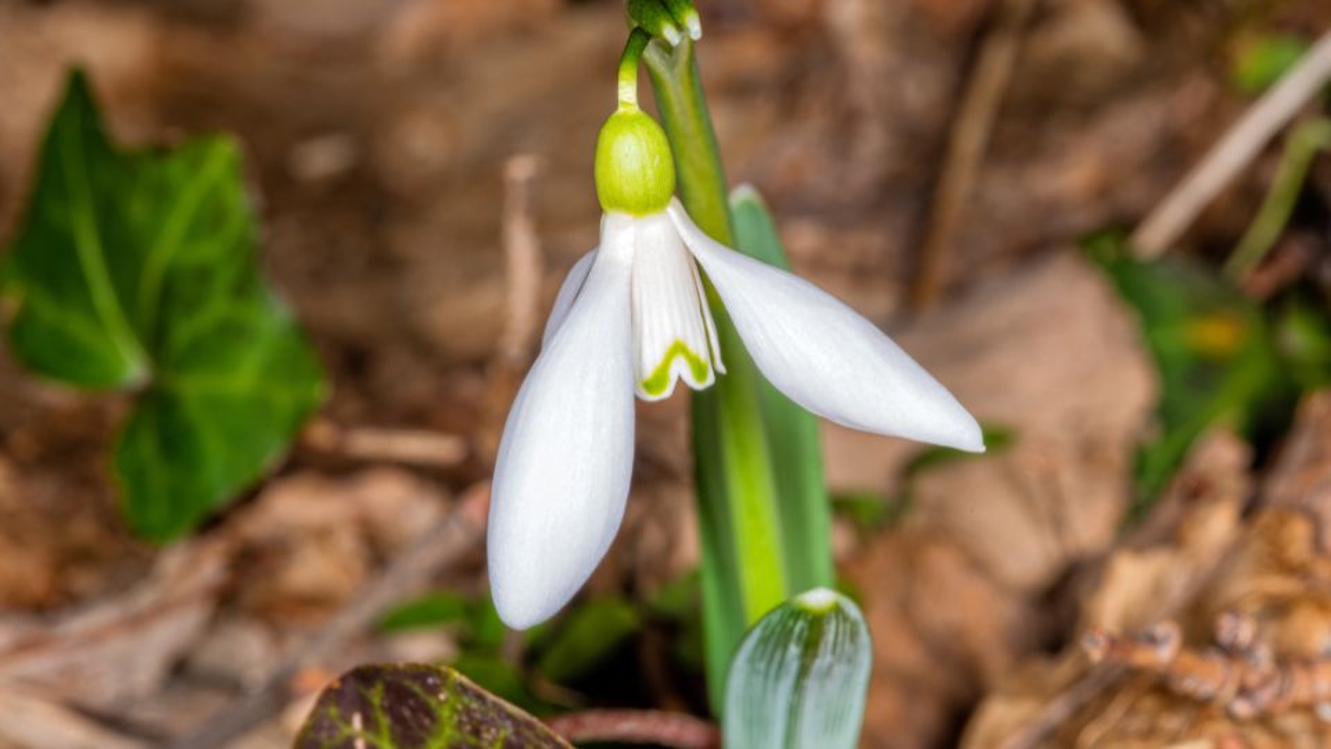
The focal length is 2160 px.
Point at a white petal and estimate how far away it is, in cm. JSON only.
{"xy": [566, 451], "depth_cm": 11.1}
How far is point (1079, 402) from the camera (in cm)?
20.2
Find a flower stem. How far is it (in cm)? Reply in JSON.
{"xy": [721, 407], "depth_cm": 12.8}
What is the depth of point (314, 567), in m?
0.198
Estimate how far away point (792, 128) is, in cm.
23.0
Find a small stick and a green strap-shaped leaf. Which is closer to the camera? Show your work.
Small stick: pixel (522, 262), depth ≈ 17.0 cm
Green strap-shaped leaf: pixel (789, 430), depth ≈ 13.6 cm
Compare the depths: 13.6 < 17.0
Closer to the camera: green strap-shaped leaf
